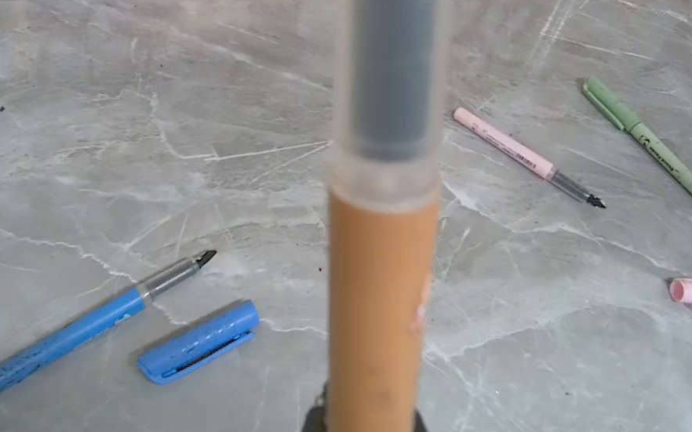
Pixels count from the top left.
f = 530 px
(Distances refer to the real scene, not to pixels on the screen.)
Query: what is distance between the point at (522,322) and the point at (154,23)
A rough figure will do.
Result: 33cm
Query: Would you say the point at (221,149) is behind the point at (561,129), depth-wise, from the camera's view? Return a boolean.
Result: false
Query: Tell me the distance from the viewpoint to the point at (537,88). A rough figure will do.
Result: 44cm
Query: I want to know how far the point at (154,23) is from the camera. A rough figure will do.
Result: 41cm
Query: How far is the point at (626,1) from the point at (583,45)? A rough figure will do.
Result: 13cm
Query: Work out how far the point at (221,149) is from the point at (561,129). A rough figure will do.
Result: 27cm
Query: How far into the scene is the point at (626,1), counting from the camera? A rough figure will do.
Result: 56cm
